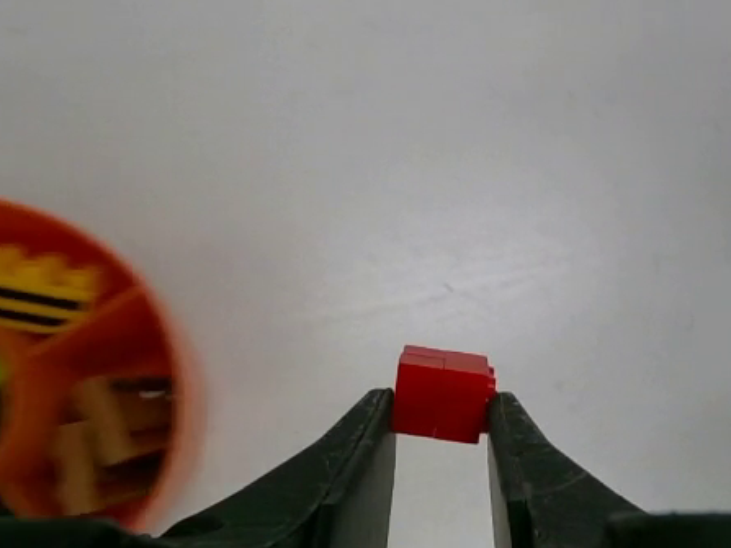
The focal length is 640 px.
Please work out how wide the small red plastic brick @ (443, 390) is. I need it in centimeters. approx. 2.0 cm
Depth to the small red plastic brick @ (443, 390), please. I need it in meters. approx. 0.138 m
